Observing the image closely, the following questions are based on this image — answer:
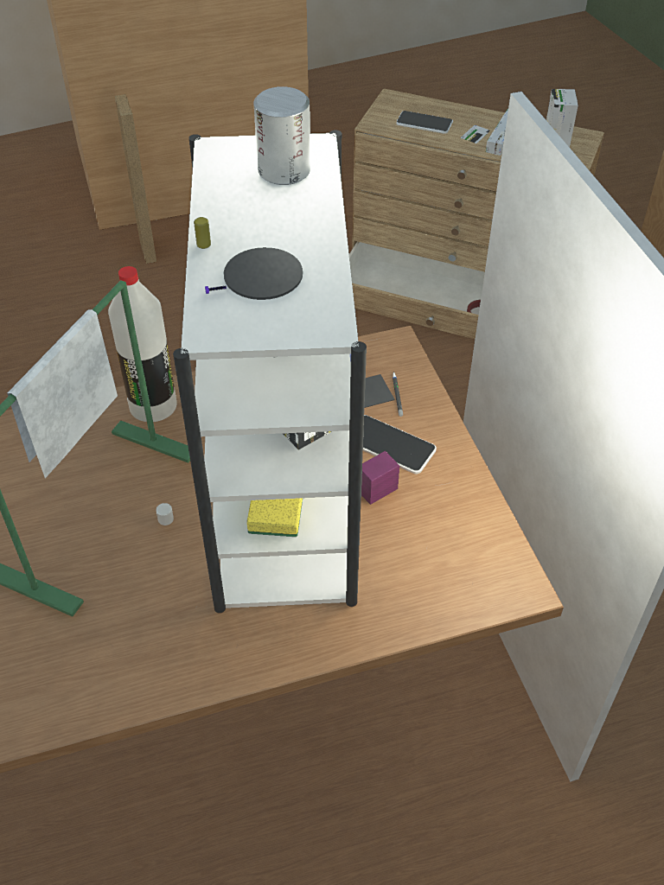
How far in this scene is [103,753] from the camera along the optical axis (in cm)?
219.0

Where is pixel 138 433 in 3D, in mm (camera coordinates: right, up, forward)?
(-347, 16, 1790)

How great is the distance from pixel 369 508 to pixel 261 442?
337 mm

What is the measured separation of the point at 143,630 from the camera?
60.39 inches

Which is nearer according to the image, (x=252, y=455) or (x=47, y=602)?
(x=252, y=455)

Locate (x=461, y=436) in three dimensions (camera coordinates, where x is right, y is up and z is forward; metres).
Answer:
(0.233, 0.010, 1.802)

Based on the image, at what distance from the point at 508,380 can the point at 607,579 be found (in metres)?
0.450

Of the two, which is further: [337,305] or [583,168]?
[583,168]

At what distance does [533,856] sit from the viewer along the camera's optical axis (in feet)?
6.704

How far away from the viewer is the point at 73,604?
155.1 cm

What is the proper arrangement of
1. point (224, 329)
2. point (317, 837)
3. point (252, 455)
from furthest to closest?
point (317, 837) → point (252, 455) → point (224, 329)

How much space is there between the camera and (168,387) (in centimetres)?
179.1

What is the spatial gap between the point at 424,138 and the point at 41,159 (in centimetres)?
160.3

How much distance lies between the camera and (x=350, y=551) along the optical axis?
1453mm

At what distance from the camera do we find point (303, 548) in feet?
4.791

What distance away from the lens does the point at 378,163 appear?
3.000 m

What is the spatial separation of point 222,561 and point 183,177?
2.128m
